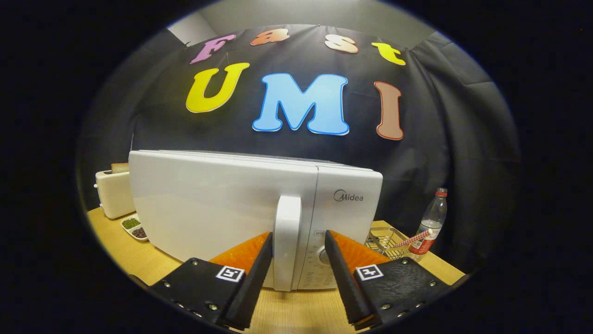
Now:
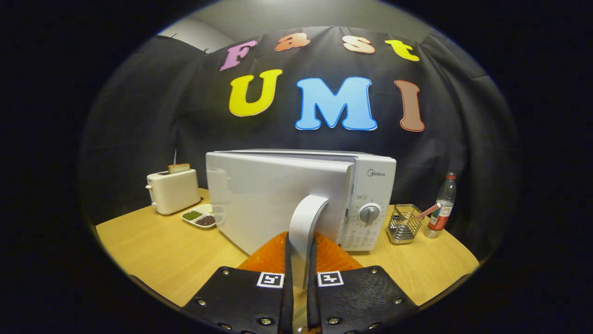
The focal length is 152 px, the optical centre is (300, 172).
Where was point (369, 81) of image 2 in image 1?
[345, 80]
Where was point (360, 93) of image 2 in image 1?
[333, 91]
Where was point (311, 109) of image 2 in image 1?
[273, 107]
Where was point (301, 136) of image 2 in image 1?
[258, 138]
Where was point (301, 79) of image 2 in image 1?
[268, 74]
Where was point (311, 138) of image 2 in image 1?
[269, 142]
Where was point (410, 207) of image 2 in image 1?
[388, 230]
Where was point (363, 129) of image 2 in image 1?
[332, 134]
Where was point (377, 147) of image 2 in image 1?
[347, 156]
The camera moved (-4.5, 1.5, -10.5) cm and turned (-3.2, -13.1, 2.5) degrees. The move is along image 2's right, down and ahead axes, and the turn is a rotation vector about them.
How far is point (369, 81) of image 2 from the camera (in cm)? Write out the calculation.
Match in image 1: (345, 80)
Lens distortion: too large to triangulate
Depth by eye ≈ 50.9 cm
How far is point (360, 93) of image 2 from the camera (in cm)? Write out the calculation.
Match in image 1: (333, 91)
Lens distortion: too large to triangulate
Depth by eye ≈ 52.8 cm
